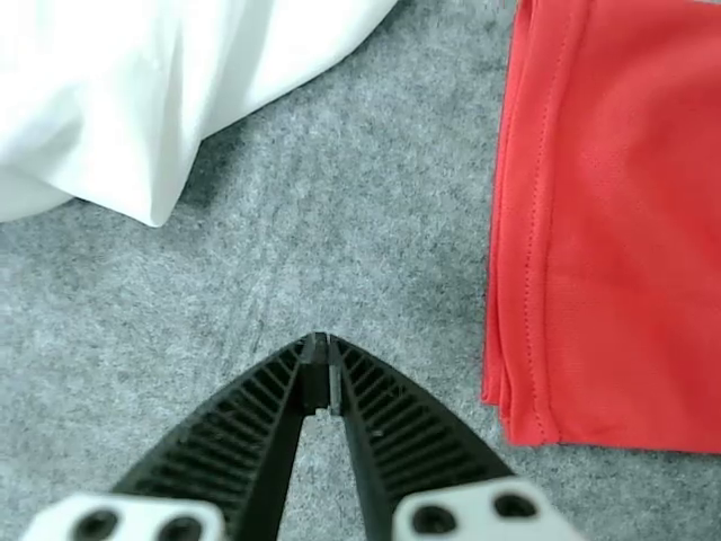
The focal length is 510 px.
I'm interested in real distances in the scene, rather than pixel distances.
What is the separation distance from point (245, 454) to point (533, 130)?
0.465ft

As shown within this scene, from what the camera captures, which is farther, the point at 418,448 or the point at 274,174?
the point at 274,174

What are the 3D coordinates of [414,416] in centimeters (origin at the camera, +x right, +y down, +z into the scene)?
(1.3, 2.9, 9.9)

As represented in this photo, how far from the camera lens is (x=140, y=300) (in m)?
0.194

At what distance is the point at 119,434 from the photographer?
19.8 centimetres

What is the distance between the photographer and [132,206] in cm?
16.0

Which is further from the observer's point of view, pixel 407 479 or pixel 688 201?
pixel 688 201

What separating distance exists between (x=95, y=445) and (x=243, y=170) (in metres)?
0.121

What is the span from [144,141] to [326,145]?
0.061m

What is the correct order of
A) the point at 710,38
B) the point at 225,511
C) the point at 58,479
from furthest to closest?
the point at 58,479
the point at 710,38
the point at 225,511

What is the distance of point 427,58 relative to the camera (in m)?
0.180

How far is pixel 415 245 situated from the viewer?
184mm

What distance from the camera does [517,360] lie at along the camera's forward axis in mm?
181

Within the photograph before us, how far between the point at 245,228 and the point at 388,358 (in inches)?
2.81

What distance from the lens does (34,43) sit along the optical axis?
14.8 centimetres

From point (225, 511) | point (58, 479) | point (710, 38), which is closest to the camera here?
point (225, 511)

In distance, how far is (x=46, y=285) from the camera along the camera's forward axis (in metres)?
0.196

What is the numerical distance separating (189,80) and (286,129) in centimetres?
3.9

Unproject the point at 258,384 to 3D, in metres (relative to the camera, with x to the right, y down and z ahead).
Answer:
(-0.019, 0.025, 0.110)

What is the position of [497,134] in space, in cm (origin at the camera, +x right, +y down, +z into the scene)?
(5.2, -4.6, 18.0)

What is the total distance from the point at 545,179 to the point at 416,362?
3.10 inches

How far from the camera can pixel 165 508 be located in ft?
0.246
